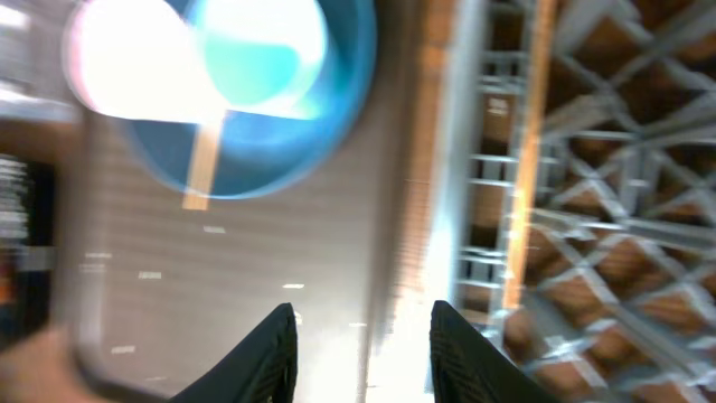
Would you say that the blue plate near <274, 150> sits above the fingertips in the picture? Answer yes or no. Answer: Yes
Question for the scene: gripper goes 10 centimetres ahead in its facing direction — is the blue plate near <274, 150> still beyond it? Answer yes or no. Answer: Yes
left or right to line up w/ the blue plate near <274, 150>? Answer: Left
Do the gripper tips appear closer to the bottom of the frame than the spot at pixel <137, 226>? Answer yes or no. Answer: Yes
